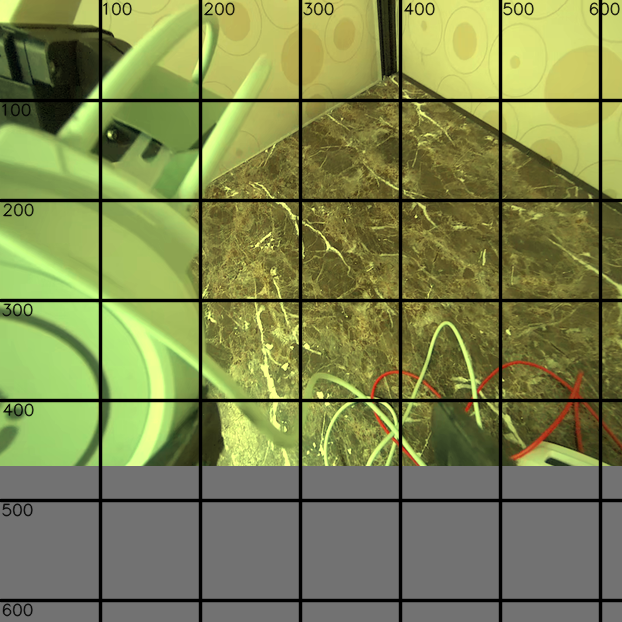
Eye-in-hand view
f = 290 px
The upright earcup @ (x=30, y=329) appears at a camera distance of 0.060 metres.
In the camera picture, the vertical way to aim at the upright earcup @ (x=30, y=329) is up.
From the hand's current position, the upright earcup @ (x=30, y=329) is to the left.
